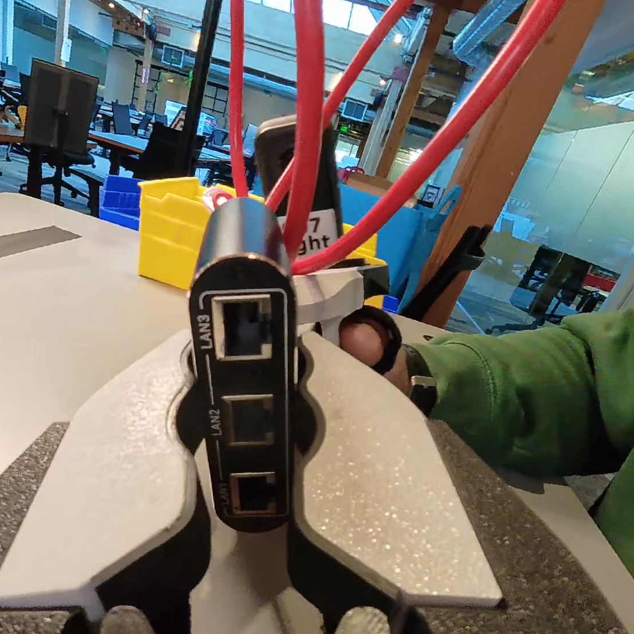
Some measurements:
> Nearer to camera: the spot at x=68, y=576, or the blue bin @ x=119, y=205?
The spot at x=68, y=576
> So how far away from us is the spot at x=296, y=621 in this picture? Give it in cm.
18.7 cm
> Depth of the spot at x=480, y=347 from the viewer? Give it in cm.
40.4 cm
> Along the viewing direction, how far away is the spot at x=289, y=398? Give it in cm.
10.6 cm
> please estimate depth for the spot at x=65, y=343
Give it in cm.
33.5 cm
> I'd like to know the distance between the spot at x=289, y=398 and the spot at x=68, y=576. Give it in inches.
2.3 in
